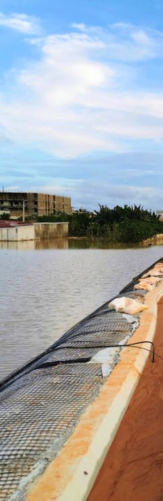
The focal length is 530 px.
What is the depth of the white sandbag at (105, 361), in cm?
410.2
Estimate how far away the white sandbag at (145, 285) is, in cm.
850.8
